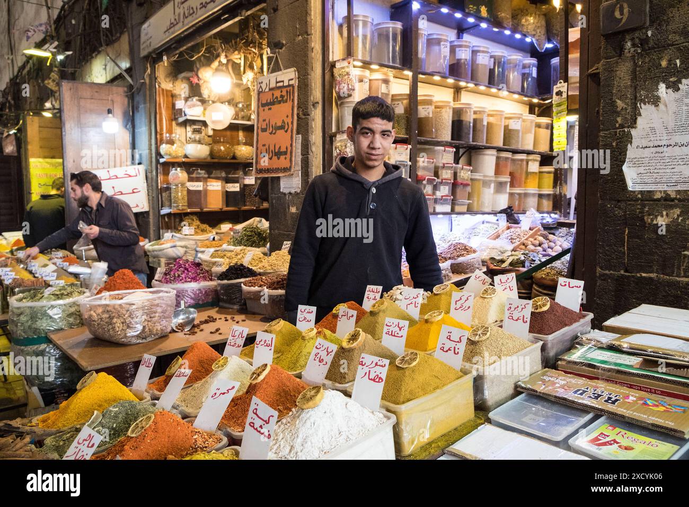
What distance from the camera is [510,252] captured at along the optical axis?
392cm

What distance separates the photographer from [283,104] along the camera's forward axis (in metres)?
3.81

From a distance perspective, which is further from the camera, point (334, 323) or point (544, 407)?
point (334, 323)

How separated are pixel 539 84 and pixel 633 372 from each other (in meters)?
4.59

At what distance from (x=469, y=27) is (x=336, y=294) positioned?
3.35 meters

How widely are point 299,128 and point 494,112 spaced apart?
1964 mm

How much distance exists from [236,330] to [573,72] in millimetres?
2748

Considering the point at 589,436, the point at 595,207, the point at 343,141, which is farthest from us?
the point at 343,141

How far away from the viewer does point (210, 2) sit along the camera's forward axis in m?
4.48

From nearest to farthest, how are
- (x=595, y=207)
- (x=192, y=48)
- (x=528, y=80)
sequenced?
(x=595, y=207)
(x=528, y=80)
(x=192, y=48)

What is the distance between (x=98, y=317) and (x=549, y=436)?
1.99m

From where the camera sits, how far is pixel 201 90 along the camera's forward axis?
617 centimetres

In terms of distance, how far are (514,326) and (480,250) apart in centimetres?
271

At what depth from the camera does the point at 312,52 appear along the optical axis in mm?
3547

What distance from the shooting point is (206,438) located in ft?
3.53

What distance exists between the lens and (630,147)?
221 cm

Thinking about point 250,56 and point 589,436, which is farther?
point 250,56

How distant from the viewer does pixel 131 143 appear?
6422 mm

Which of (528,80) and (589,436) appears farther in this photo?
(528,80)

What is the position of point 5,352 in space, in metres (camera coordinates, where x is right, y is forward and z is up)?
(-2.03, 3.03, -0.59)

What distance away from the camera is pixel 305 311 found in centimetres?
168

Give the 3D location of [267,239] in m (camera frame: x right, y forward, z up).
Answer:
(-0.73, 4.78, 0.13)
